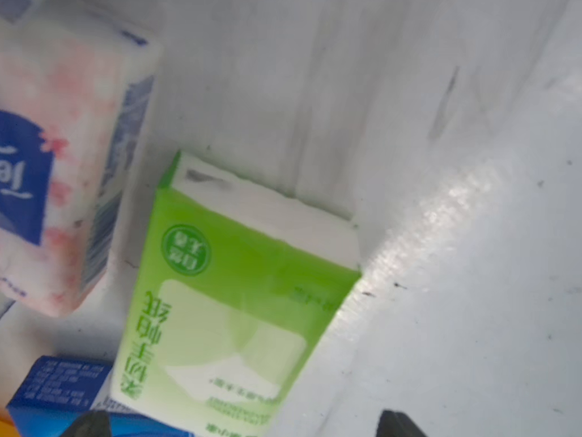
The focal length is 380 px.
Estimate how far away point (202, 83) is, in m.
0.099
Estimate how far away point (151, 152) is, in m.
0.111
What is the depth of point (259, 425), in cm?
11.1
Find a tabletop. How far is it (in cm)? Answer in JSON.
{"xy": [462, 193], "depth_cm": 10.0}
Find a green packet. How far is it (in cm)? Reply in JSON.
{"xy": [231, 299], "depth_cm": 9.2}
